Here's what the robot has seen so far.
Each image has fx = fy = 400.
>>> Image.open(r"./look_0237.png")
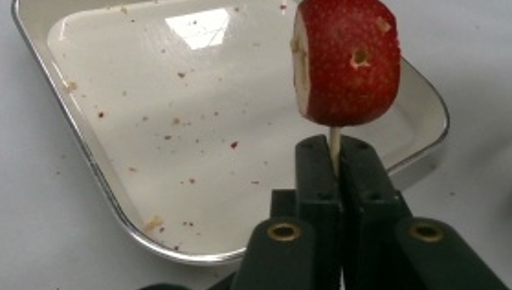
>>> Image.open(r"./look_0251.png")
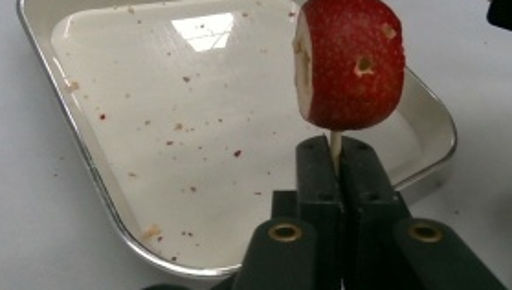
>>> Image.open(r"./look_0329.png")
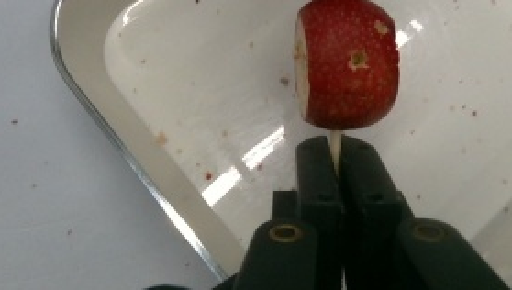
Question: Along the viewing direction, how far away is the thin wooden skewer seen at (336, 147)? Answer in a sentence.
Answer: That's 9.2 cm.

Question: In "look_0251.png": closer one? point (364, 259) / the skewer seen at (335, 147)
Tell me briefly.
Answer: Point (364, 259), by the look of it.

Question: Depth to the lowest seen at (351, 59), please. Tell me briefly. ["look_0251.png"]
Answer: Roughly 7.5 cm.

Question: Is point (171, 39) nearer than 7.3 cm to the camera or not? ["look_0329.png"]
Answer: no

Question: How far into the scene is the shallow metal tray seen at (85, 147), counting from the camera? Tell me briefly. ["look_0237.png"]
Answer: Maybe 12.6 cm.

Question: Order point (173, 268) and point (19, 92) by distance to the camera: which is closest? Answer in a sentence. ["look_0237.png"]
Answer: The closer one is point (173, 268).

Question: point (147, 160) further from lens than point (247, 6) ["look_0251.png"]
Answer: no

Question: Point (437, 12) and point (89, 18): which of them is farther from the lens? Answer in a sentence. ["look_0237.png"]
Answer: Point (437, 12) is further.

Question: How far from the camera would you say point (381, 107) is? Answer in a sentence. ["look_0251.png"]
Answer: That's 7.8 cm.

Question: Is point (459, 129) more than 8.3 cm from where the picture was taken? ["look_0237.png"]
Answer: yes

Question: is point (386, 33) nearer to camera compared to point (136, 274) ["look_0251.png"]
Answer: yes

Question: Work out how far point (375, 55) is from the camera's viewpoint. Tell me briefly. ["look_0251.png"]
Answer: Estimated at 7.5 cm.

